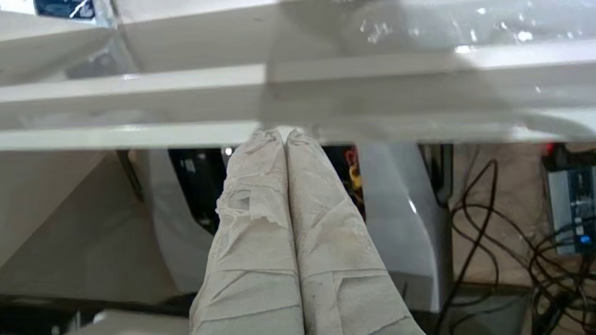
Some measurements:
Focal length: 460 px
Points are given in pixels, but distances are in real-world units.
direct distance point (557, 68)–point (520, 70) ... 2.0 centimetres
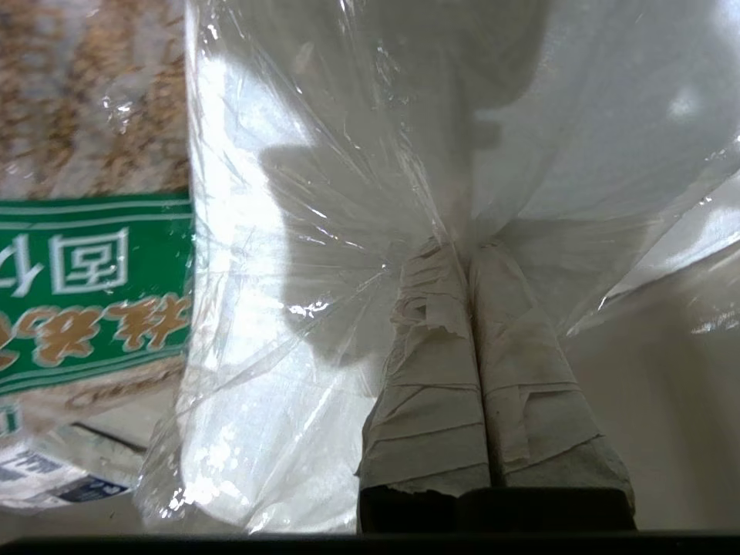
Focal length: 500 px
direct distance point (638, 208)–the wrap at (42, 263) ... 17.7 centimetres
